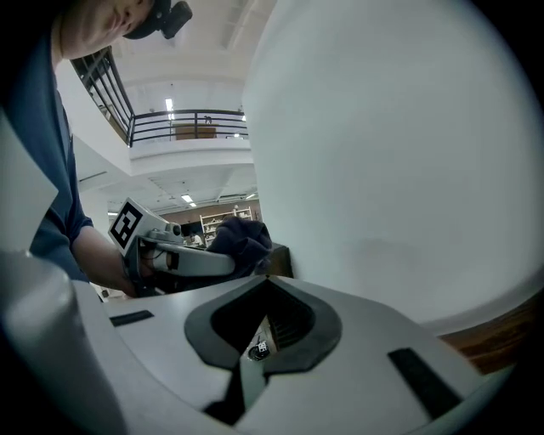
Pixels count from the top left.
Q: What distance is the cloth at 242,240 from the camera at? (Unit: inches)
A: 5.6 inches.
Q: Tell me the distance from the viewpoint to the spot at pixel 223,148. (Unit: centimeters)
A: 209.9 centimeters.
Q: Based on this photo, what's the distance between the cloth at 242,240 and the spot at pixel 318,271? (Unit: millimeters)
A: 286 millimeters.
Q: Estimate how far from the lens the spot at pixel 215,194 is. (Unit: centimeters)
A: 336.7 centimeters.
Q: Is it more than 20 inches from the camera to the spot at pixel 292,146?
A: No.
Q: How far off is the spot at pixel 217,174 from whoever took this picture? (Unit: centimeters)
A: 269.1 centimeters.
